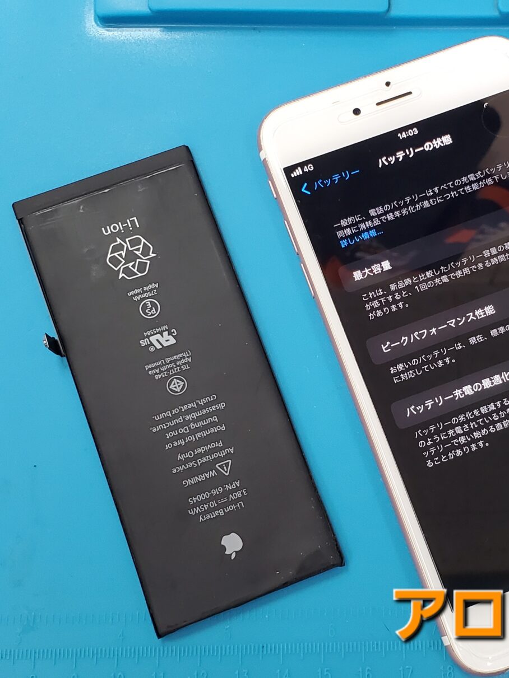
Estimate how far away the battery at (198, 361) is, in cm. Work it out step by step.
Edge pixels: (90, 176), (251, 601)
Actual span ~ 11.7 cm
Span in the image = sqrt((251 - 90)**2 + (601 - 176)**2) = 454 px
Focal length ~ 950 px
Distance = focal length * actual span / span in the image = 950 * 11.7 / 454 = 24.5 cm
